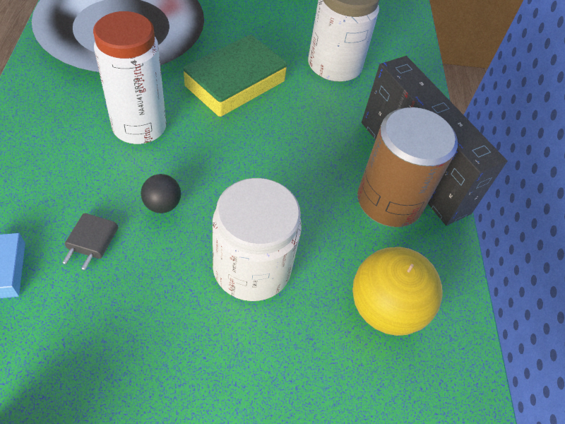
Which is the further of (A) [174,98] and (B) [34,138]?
(A) [174,98]

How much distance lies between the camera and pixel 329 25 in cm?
63.3

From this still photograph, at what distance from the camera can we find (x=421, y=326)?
0.469m

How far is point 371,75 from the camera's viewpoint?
713 mm

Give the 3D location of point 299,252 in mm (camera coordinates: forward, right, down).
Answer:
(546, 17, 41)

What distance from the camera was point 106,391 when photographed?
1.474 ft

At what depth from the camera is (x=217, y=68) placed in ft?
2.123

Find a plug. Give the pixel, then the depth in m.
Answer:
(90, 237), 0.515 m

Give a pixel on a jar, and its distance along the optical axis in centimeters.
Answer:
(131,75), 52.0 centimeters

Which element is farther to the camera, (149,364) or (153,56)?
(153,56)

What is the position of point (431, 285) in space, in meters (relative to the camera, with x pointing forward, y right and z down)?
(0.461, 0.128, 0.063)

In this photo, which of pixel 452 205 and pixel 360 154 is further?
pixel 360 154

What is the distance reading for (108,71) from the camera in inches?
20.44

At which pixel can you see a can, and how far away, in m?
[405, 166], 0.494 m

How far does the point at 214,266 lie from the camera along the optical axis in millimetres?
500

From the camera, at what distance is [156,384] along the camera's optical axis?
1.499 feet

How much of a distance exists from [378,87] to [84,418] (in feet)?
1.444

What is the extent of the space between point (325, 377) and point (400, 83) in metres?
0.310

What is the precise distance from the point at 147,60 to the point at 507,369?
937 mm

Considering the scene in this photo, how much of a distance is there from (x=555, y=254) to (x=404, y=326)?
0.623 metres

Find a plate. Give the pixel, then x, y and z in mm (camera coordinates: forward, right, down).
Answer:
(79,18), at (714, -269, -257)
